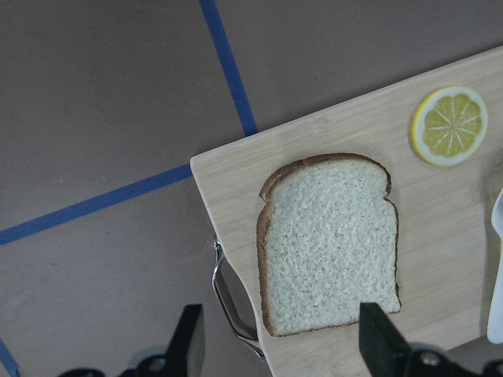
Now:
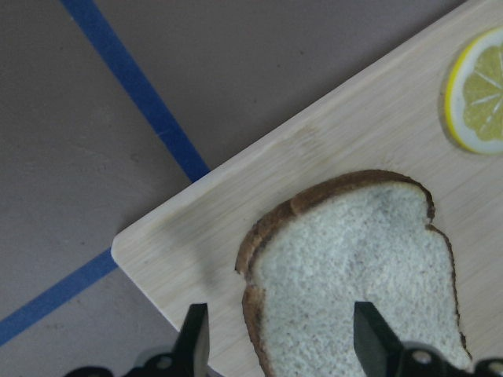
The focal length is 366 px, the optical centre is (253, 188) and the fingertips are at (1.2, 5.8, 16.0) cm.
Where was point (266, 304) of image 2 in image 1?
[273, 218]
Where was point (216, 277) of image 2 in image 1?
[246, 197]
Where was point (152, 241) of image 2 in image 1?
[216, 162]
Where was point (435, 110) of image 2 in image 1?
[405, 127]
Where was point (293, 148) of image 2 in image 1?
[312, 128]
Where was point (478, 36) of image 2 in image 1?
[440, 88]
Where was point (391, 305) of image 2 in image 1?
[351, 246]
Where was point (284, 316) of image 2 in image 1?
[282, 231]
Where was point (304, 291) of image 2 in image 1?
[298, 218]
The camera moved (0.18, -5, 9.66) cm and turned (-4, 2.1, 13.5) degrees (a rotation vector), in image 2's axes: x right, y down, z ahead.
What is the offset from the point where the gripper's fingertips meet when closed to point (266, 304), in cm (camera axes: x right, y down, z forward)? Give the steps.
Match in image 1: (273, 218)
Lens distortion: small
Corrected for the turn = (273, 218) rotated by (4, -2.1, -13.5) degrees = (263, 189)
Parallax in y = 189 − 304 = -115 px
Pixels from centre = 189 − 188 = 1 px
Depth = (focal length × move down − pixels from centre × move ahead) / parallax = (366 × (-5) − 1 × 9.66) / (-115) = (-1830 − 9.66) / (-115) = -1839.66 / (-115) = 16.0 cm
Right of the camera = (x − centre x) × depth / focal length = (266 − 253) × 16.0 / 366 = 0.6 cm
Down from the camera = (y − centre y) × depth / focal length = (304 − 188) × 16.0 / 366 = 5.1 cm
Offset = (right, down, depth) − fingertips = (0.6, 5.1, 16.0) − (1.2, 5.8, 16.0) = (-0.6, -0.7, 0.0) cm
Between the fingers? yes
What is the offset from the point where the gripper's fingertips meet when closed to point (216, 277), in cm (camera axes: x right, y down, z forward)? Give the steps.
Match in image 1: (246, 197)
Lens distortion: small
Corrected for the turn = (246, 197) rotated by (4, -2.1, -13.5) degrees = (232, 175)
Parallax in y = 175 − 277 = -102 px
Pixels from centre = 175 − 188 = -13 px
Depth = (focal length × move down − pixels from centre × move ahead) / parallax = (366 × (-5) − (-13) × 9.66) / (-102) = (-1830 − (-125.58)) / (-102) = -1704.42 / (-102) = 16.7 cm
Right of the camera = (x − centre x) × depth / focal length = (216 − 253) × 16.7 / 366 = -1.7 cm
Down from the camera = (y − centre y) × depth / focal length = (277 − 188) × 16.7 / 366 = 4.1 cm
Offset = (right, down, depth) − fingertips = (-1.7, 4.1, 16.7) − (1.2, 5.8, 16.0) = (-2.9, -1.7, 0.7) cm
Between the fingers? maybe
